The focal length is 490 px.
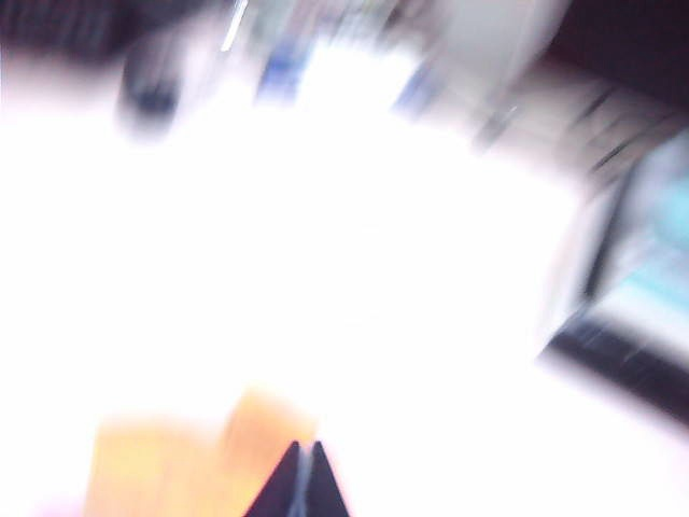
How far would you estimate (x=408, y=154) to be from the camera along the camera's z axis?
563mm

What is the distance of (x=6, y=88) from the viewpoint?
56.4 cm

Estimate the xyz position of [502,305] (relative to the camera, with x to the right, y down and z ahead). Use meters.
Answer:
(0.142, 0.045, 0.458)

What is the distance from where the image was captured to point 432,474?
14.49 inches

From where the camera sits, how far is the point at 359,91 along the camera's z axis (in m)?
0.590

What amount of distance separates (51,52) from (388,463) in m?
0.579

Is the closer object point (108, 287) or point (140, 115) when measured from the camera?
point (108, 287)

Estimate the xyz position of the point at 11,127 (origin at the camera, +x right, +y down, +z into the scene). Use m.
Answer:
(-0.367, -0.140, 0.530)

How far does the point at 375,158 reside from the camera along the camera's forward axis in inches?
21.79

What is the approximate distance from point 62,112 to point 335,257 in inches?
14.03

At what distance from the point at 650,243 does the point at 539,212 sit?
15.2 centimetres

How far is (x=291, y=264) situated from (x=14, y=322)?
232mm

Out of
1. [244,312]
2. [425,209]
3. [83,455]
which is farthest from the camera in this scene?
[425,209]

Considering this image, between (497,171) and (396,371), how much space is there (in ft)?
0.905

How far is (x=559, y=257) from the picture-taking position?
1.631 feet

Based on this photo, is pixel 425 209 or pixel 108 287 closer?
pixel 108 287

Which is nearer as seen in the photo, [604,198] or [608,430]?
[608,430]

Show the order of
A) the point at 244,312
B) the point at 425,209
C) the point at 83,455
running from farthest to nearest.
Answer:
the point at 425,209 > the point at 244,312 > the point at 83,455

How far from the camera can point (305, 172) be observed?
20.93 inches

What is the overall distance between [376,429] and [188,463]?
0.460 ft

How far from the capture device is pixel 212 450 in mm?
362

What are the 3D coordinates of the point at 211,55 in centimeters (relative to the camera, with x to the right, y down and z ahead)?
(-17.9, -25.9, 63.2)

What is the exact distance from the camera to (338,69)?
1.999 feet
